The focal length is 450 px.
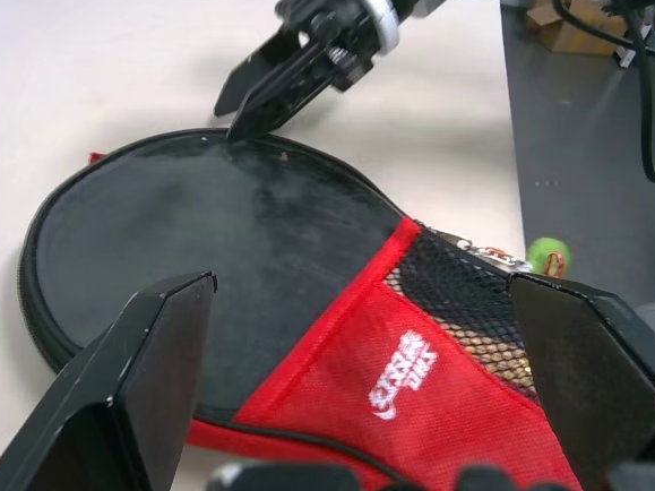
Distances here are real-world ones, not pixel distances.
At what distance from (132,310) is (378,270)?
0.161 m

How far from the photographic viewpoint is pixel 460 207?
27.7 cm

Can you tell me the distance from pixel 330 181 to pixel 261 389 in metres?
0.132

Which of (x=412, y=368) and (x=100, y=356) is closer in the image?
(x=100, y=356)

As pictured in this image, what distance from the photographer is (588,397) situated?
0.073m

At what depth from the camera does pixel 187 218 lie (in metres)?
0.234

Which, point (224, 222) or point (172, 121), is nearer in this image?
point (224, 222)

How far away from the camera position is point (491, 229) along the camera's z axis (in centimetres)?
26.5

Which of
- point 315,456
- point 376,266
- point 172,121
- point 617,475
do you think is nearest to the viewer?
point 617,475

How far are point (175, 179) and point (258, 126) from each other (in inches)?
2.43

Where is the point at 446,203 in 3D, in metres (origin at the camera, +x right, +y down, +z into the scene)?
(0.074, -0.026, 0.278)

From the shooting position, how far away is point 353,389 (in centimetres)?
17.9

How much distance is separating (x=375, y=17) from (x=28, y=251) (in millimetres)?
214

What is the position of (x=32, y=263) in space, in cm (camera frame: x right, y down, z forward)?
(-13.0, 0.8, 19.4)

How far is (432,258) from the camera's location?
23.2cm

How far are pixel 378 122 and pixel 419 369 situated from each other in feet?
0.676

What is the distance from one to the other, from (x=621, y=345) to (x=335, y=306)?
0.148 metres

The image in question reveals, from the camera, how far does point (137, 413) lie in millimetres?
63

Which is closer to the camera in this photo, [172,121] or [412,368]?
[412,368]

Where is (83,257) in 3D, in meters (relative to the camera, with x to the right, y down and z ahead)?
(-0.113, 0.006, 0.204)

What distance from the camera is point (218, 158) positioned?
263 millimetres

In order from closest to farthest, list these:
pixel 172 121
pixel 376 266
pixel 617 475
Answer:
pixel 617 475 → pixel 376 266 → pixel 172 121

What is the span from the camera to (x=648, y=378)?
0.203 ft
